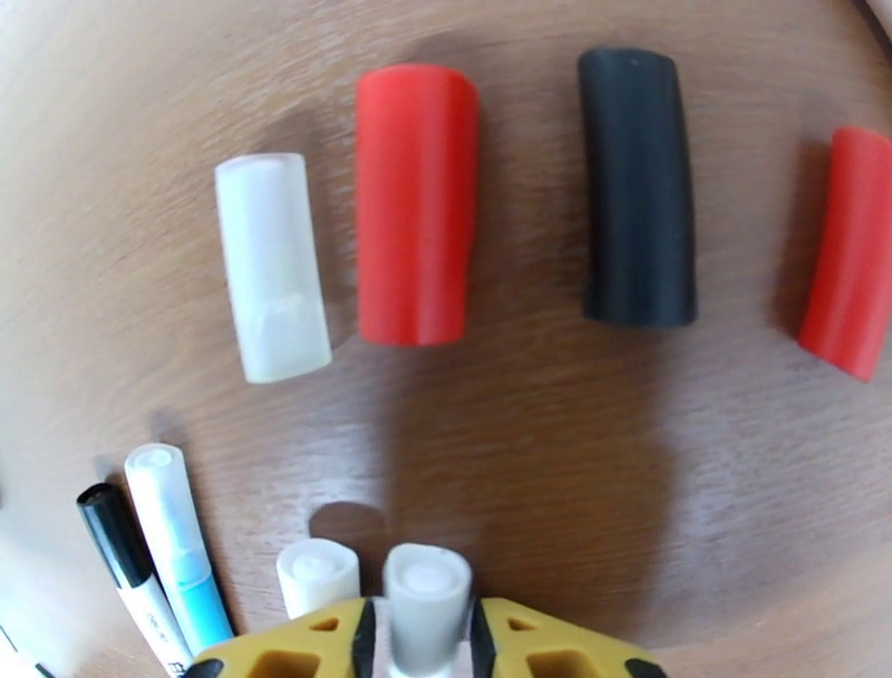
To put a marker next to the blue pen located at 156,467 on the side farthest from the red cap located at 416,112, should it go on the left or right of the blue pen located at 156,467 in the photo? left
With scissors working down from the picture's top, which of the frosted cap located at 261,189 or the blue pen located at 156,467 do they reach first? the frosted cap
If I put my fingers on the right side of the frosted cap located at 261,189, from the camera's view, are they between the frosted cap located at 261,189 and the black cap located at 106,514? no
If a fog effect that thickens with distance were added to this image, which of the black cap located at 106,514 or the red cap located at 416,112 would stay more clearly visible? the red cap
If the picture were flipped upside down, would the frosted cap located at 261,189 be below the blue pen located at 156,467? yes
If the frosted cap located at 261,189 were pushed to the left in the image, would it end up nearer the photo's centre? no
